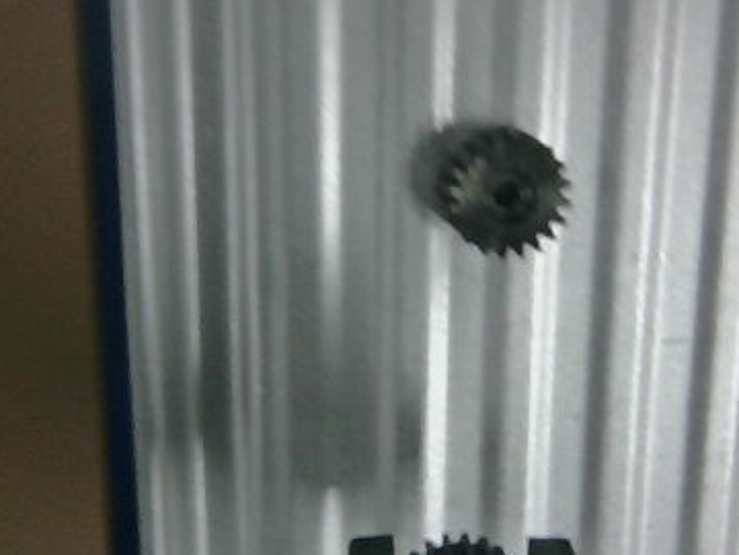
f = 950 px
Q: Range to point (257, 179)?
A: roughly 6.9 in
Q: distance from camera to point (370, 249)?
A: roughly 7.0 in
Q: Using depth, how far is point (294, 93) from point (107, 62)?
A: roughly 1.3 in
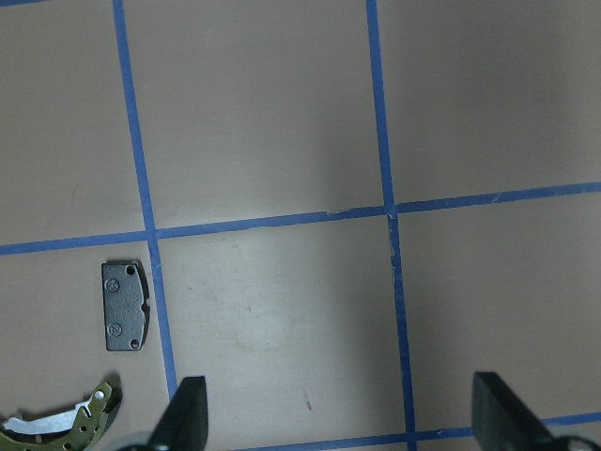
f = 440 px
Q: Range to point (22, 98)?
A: roughly 16.7 in
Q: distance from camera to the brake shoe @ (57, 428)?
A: roughly 17.4 in
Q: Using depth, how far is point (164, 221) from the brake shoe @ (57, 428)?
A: roughly 9.4 in
